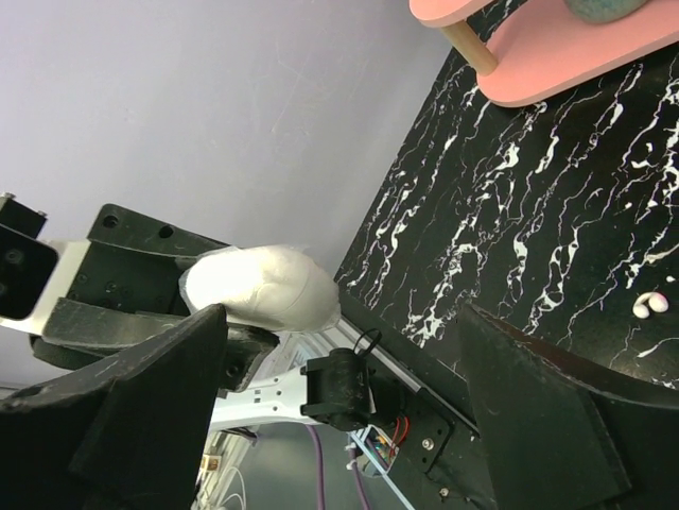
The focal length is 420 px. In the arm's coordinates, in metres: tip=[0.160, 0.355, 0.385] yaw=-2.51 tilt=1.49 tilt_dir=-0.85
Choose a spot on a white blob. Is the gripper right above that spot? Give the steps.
White blob: at (659, 303)
Where the gripper would land: (338, 313)
Gap right in the image ≈ 0.038 m
Gap up in the image ≈ 0.108 m
Image right, in the arm's axes = (cos(yaw), sin(yaw)) = (cos(-2.51), sin(-2.51)) = (-0.807, -0.590)
Image up, in the arm's axes = (-sin(yaw), cos(yaw)) = (0.590, -0.807)
Move = gap right * image right + gap up * image up = 0.038 * (-0.807, -0.590) + 0.108 * (0.590, -0.807) = (0.033, -0.110) m
Target = tip + move = (0.160, 0.355) + (0.033, -0.110) = (0.193, 0.245) m
Length of the move = sqrt(0.033^2 + (-0.110)^2) = 0.115 m
Lined up (within 0.02 m)? 0.115 >= 0.02, so no
